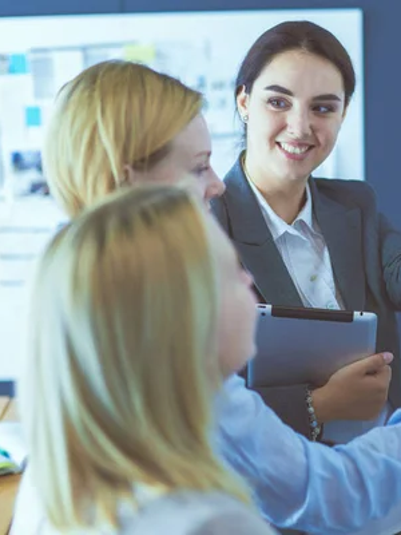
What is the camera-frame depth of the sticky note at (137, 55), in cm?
310.4
